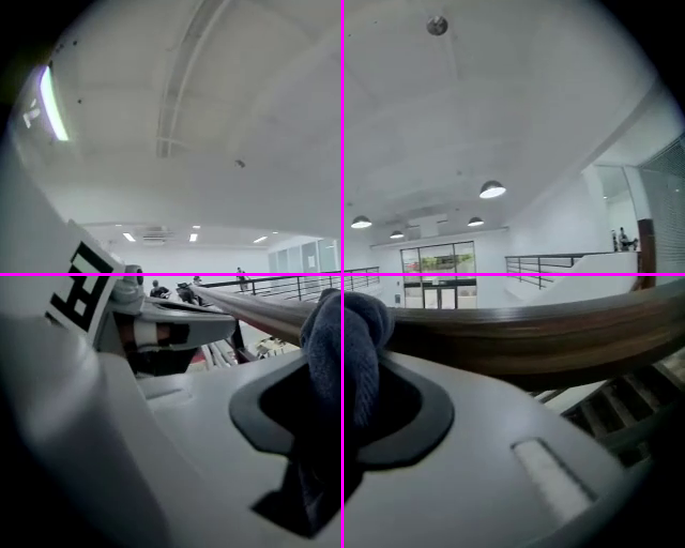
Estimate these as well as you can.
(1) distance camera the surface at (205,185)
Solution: 2.26 m
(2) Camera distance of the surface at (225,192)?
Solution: 2.62 m
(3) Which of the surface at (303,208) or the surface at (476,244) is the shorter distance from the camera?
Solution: The surface at (303,208)
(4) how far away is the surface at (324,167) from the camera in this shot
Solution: 3.45 m
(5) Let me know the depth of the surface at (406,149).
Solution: 2.89 m
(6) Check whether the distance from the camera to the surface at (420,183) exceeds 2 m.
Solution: Yes
